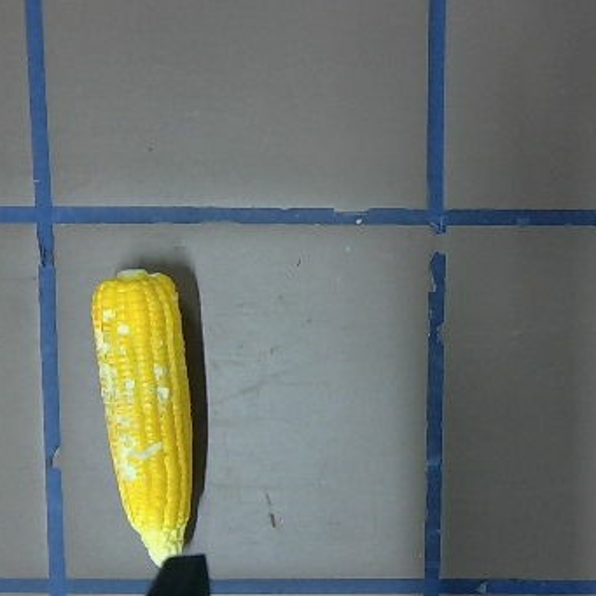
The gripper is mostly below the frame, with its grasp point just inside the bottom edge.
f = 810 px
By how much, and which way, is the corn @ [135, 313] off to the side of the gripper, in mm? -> left 157 millimeters
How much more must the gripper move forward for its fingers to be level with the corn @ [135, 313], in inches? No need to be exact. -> 12 inches
